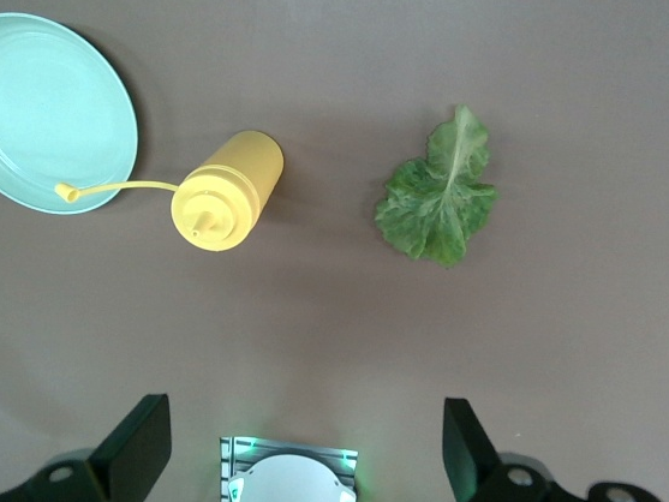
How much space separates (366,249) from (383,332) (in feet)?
0.376

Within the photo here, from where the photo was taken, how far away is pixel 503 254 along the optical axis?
0.522 meters

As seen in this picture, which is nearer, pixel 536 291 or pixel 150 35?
pixel 150 35

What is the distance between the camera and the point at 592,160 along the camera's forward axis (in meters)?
0.469

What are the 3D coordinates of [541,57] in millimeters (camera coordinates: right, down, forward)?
(197, -185, 432)

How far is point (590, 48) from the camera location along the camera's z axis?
0.425 meters

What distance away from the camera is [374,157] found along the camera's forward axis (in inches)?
19.15

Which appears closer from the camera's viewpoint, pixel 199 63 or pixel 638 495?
pixel 638 495

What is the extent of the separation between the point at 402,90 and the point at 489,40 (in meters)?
0.092

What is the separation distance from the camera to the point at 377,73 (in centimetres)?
45.0

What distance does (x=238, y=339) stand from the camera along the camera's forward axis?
598 millimetres

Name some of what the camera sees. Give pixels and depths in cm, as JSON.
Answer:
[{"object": "lettuce leaf", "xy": [438, 197], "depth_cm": 48.1}]

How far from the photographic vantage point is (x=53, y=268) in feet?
1.874

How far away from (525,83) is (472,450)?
41.8 centimetres

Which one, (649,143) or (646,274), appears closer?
(649,143)

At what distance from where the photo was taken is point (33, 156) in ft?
1.651

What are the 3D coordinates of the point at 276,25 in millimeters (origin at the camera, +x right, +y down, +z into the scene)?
(-55, -215, 437)

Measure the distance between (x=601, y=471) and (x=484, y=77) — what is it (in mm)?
574
